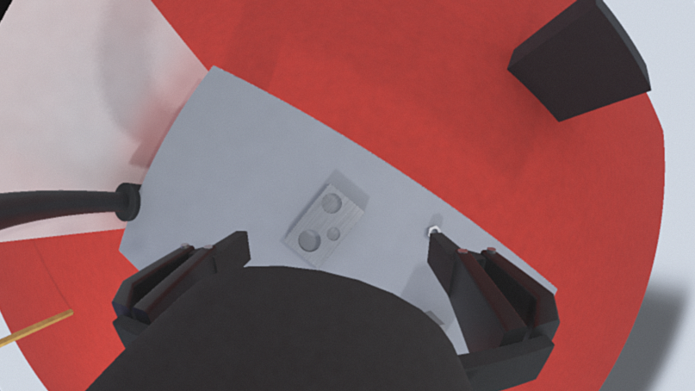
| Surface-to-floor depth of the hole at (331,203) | 1.3cm |
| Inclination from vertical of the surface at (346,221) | 90 deg |
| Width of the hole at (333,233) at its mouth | 2.5cm |
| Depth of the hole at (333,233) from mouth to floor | 0.7cm |
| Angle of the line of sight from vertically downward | 5 deg |
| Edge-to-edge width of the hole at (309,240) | 4.2cm |
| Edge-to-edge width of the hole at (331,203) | 3.7cm |
